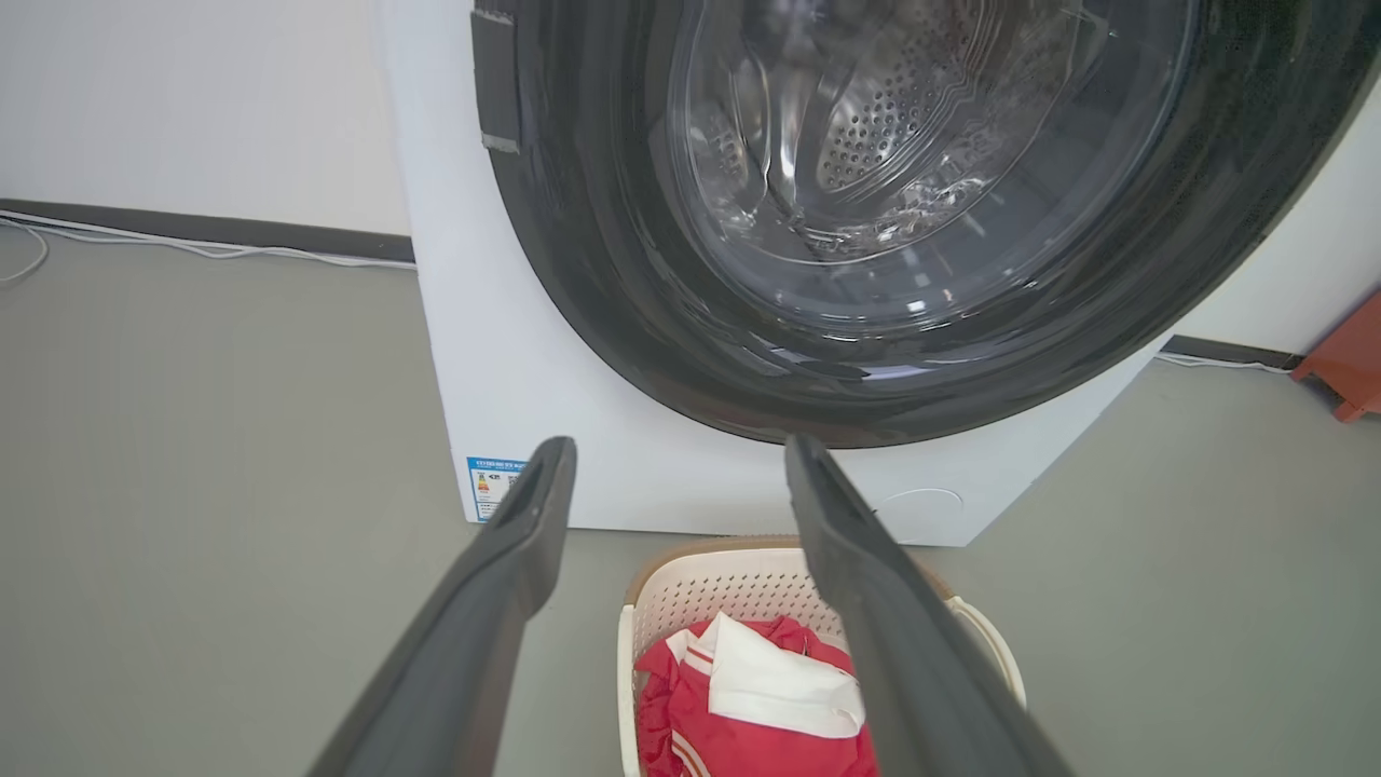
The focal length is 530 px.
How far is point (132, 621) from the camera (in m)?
0.45
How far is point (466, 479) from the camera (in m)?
0.51
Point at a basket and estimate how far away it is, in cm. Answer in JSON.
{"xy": [740, 578], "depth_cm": 48.8}
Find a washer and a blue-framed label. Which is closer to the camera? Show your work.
Washer: pixel (850, 222), depth ≈ 37.7 cm
Blue-framed label: pixel (496, 473), depth ≈ 50.3 cm
Comparison: 37.7 < 50.3
Closer to the camera: washer
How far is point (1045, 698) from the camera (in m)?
0.54
